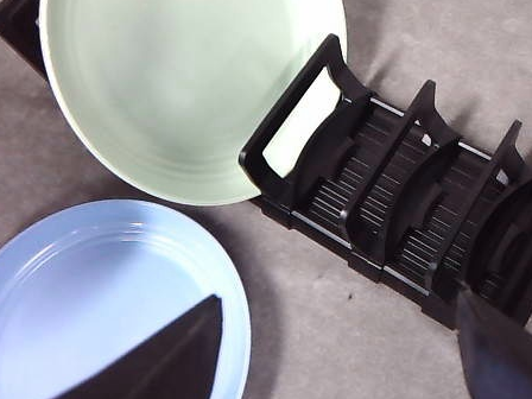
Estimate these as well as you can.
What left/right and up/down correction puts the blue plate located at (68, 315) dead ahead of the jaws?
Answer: Left: 18.0 cm; down: 14.1 cm
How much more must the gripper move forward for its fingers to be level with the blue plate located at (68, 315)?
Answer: Approx. 20.0 cm
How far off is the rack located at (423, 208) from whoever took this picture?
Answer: Approx. 35.5 cm
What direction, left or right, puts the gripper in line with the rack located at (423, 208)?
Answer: Right
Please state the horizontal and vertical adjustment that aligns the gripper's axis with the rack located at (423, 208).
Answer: Right: 5.7 cm; down: 7.2 cm
